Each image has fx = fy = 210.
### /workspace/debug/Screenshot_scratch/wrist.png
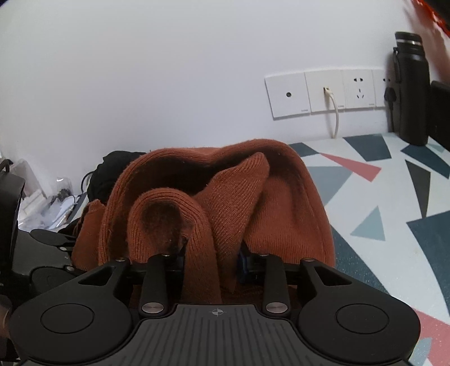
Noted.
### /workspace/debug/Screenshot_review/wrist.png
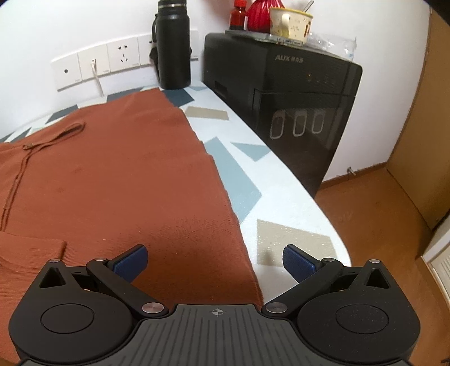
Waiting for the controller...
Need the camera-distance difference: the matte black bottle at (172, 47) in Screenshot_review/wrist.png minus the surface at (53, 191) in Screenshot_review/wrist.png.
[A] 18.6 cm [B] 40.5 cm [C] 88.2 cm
[A]
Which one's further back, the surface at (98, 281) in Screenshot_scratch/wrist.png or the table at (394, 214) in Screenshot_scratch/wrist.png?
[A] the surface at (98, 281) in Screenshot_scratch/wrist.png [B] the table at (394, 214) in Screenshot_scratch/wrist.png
[B]
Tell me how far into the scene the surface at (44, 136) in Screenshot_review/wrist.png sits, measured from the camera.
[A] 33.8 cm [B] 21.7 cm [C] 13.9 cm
[A]
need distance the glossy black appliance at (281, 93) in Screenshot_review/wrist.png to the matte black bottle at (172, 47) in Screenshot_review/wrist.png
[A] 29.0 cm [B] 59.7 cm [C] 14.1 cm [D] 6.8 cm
[A]
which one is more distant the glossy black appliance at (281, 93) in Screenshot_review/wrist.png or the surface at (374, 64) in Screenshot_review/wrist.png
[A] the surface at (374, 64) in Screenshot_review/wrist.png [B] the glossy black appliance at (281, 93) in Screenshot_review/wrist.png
[A]
